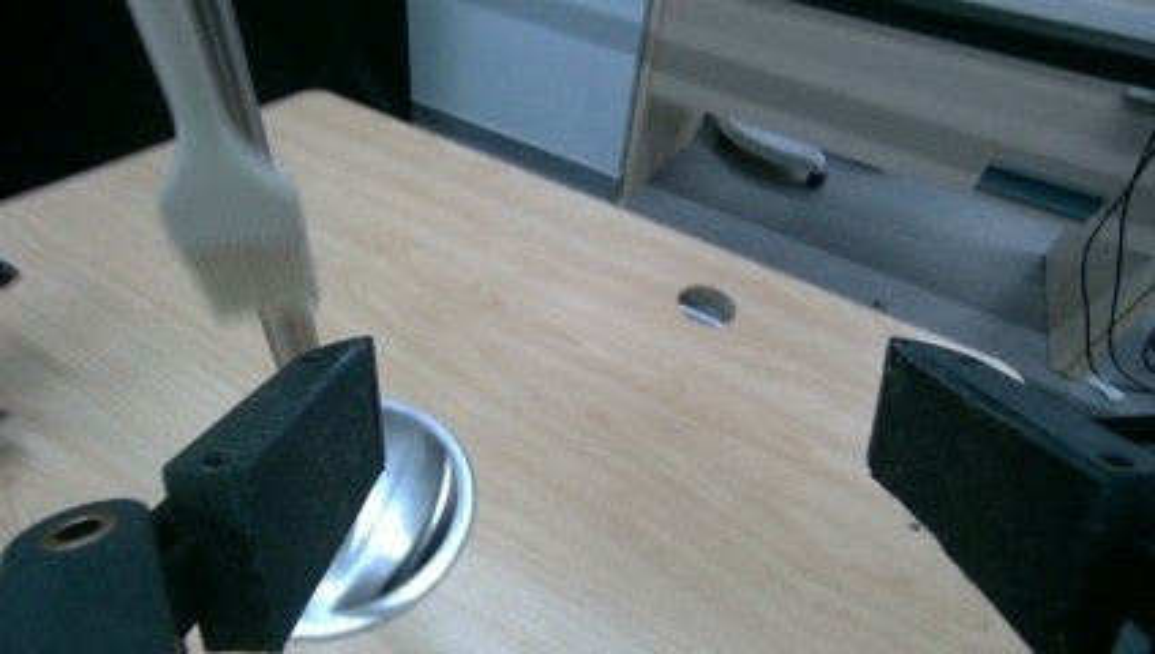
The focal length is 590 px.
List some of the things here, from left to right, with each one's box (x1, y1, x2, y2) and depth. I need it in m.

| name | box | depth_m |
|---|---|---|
| white silicone brush | [128, 0, 319, 365] | 0.194 |
| metal bowl | [291, 401, 477, 640] | 0.302 |

